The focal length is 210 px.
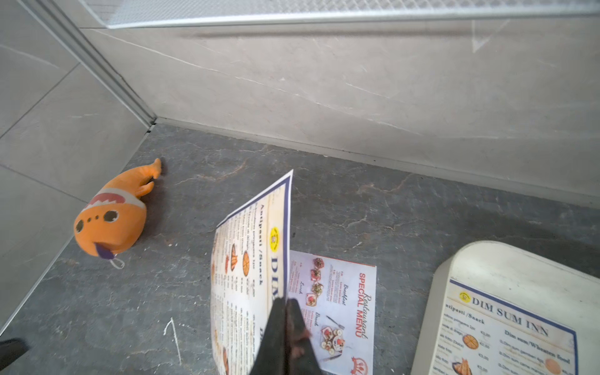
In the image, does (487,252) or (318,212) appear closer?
(487,252)

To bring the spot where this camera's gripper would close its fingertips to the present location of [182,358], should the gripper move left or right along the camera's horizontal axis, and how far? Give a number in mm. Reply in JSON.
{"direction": "left", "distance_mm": 168}

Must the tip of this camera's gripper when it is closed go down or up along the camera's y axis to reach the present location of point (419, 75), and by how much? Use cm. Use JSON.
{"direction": "up", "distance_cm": 18.7}

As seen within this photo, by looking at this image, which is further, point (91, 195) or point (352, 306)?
point (91, 195)

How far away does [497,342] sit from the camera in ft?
0.86

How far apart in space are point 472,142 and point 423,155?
0.07 m

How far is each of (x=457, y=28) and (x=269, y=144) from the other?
0.35 meters

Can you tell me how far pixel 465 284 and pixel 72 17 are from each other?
0.85 meters

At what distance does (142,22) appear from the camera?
21.8 centimetres

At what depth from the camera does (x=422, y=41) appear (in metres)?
0.24

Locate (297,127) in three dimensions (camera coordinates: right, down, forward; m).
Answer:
(0.019, -0.119, 0.447)

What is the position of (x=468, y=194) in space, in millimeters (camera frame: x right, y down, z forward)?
(300, 11, 349)

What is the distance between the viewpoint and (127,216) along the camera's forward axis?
40.0cm

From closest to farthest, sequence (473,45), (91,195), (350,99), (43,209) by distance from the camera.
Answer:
(473,45) → (350,99) → (43,209) → (91,195)

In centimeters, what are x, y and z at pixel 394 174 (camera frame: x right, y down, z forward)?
(19.6, -2.4, 39.1)

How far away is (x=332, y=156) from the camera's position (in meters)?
0.44

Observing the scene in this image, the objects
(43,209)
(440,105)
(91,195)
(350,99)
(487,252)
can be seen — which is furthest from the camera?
(91,195)

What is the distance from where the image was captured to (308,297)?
33.2 cm

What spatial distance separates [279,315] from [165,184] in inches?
20.24

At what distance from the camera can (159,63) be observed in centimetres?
44.8

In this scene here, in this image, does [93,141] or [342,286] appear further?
[93,141]

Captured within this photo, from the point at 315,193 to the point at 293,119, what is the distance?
0.15 m

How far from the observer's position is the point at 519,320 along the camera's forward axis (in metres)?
0.27

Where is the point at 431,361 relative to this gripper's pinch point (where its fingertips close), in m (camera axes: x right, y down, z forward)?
(0.147, 0.117, 0.121)

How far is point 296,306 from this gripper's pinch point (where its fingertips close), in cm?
1.2

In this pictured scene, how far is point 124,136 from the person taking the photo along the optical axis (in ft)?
2.05

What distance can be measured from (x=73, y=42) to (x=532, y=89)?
0.82 m
